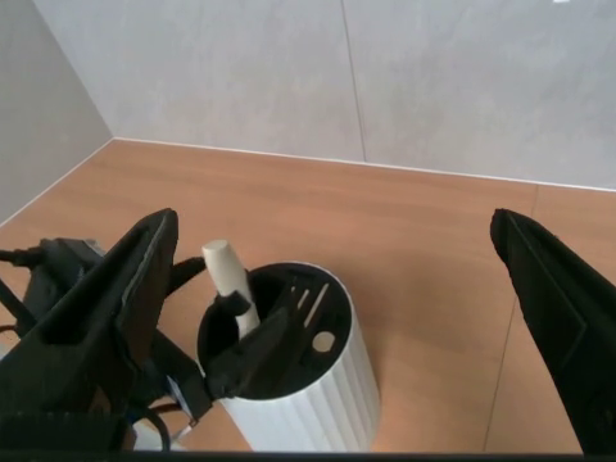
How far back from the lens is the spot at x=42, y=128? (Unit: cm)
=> ~104.2 cm
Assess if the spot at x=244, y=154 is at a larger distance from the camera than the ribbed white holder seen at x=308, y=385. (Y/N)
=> Y
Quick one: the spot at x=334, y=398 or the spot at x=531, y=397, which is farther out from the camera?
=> the spot at x=531, y=397
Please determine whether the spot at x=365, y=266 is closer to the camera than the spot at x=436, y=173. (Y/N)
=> Y
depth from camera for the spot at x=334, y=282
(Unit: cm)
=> ~39.3 cm
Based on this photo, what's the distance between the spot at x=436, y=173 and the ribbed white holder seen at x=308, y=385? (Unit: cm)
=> ~57.3 cm
